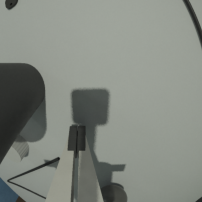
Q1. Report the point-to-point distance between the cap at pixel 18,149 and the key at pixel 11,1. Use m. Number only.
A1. 0.200

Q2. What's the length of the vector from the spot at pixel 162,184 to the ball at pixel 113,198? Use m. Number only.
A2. 0.109

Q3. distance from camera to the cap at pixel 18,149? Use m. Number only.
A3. 0.141

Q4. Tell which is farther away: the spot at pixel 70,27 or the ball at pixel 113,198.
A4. ball at pixel 113,198

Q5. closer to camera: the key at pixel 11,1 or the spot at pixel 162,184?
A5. key at pixel 11,1

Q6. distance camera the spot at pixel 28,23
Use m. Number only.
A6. 0.100

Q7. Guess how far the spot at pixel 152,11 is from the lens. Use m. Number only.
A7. 0.092

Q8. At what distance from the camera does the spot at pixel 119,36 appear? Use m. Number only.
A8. 0.104

